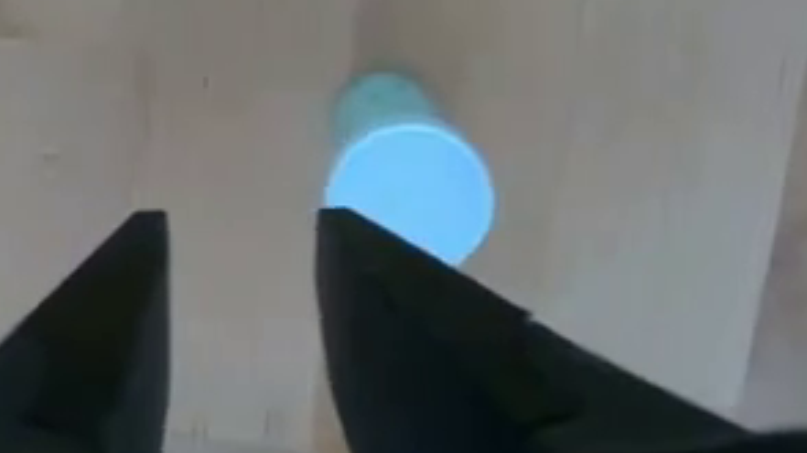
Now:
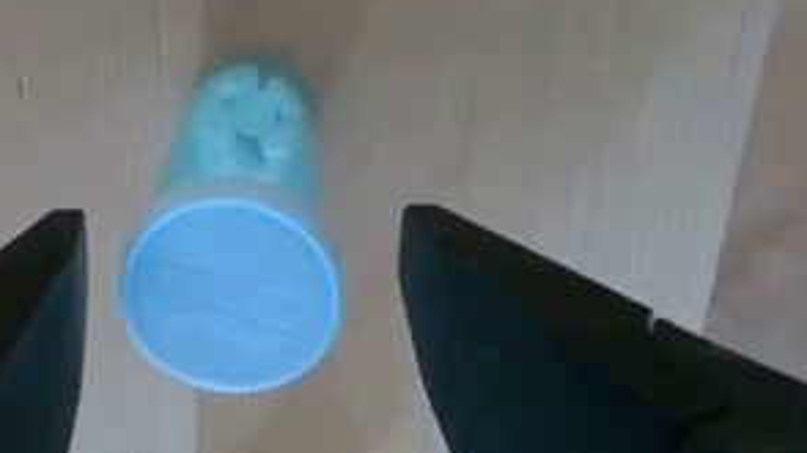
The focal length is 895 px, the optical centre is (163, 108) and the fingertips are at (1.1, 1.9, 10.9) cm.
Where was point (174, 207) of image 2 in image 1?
[359, 141]
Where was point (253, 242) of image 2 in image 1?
[430, 162]
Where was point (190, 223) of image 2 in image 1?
[380, 147]
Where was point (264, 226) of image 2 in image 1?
[445, 148]
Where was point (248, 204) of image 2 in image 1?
[428, 134]
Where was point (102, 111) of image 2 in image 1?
[267, 106]
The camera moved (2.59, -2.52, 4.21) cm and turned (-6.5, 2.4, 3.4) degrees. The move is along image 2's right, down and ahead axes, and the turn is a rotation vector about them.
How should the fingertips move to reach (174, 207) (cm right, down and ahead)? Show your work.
Same point in image 1: (359, 141)
Lens distortion: small
Without the rotation = (359, 141) rotated by (6.5, -2.4, -3.4) degrees = (319, 29)
Disparity in y = 29 - 207 = -178 px
Pixels from centre = 29 - 108 = -79 px
Depth = (focal length * move down - pixels from centre * move ahead) / disparity = (895 * (-2.52) - (-79) * 4.21) / (-178) = (-2255.4 - (-332.59)) / (-178) = -1922.81 / (-178) = 10.8 cm
Right of the camera = (x - centre x) * depth / focal length = (174 - 163) * 10.8 / 895 = 0.1 cm
Down from the camera = (y - centre y) * depth / focal length = (207 - 108) * 10.8 / 895 = 1.2 cm
From the fingertips = (right, down, depth) - fingertips = (0.1, 1.2, 10.8) - (1.1, 1.9, 10.9) = (-1.0, -0.7, -0.1) cm
Would the fingertips close on that exact spot? yes
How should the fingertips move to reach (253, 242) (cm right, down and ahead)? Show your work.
Same point in image 1: (430, 162)
Lens distortion: small
Without the rotation = (430, 162) rotated by (6.5, -2.4, -3.4) degrees = (389, 46)
Disparity in y = 46 - 242 = -196 px
Pixels from centre = 46 - 108 = -62 px
Depth = (focal length * move down - pixels from centre * move ahead) / disparity = (895 * (-2.52) - (-62) * 4.21) / (-196) = (-2255.4 - (-261.02)) / (-196) = -1994.38 / (-196) = 10.2 cm
Right of the camera = (x - centre x) * depth / focal length = (253 - 163) * 10.2 / 895 = 1.0 cm
Down from the camera = (y - centre y) * depth / focal length = (242 - 108) * 10.2 / 895 = 1.5 cm
From the fingertips = (right, down, depth) - fingertips = (1.0, 1.5, 10.2) - (1.1, 1.9, 10.9) = (-0.1, -0.4, -0.7) cm
Would the fingertips close on that exact spot? yes
